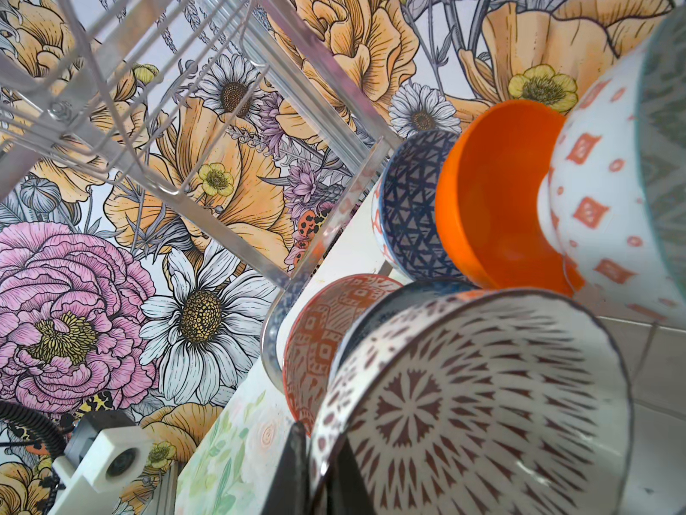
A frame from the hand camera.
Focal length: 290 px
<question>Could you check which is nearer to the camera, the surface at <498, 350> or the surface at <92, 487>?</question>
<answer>The surface at <498, 350></answer>
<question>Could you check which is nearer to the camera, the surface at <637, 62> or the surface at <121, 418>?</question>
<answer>The surface at <637, 62></answer>
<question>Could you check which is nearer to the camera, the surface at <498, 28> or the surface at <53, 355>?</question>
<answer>The surface at <498, 28></answer>
